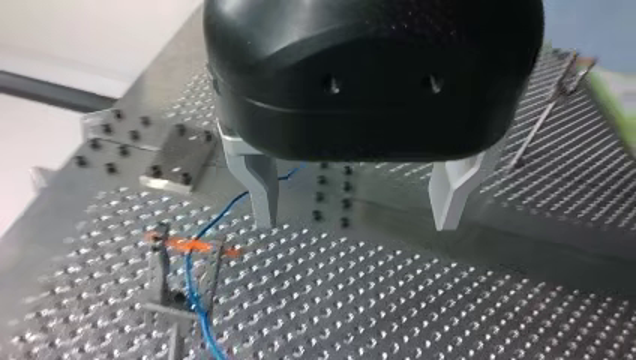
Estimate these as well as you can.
Input: Find the distance between the clip post at (173, 299) and the camera. Report lengths in cm.
Output: 22.5cm.
Input: Tell which is farther away: the spot at pixel (396, 255) or the spot at pixel (53, 281).
Output: The spot at pixel (396, 255).
Input: camera to the spot at pixel (570, 306) distance pls
Report lengths in cm.
Output: 47.1cm.
Input: Which is the closer of the two, the spot at pixel (120, 228) or the spot at pixel (321, 228)?
Output: The spot at pixel (120, 228).
Input: How far is it from the clip post at (173, 299) over to the spot at pixel (53, 281)? Report lengths in cm.
Output: 18.5cm.
Input: What's the 3D distance the spot at pixel (287, 191) to the spot at pixel (201, 138)? Report lengths in cm.
Output: 11.8cm.
Input: How far back from the lens is the spot at pixel (201, 138)? Report lengths in cm.
Output: 52.0cm.
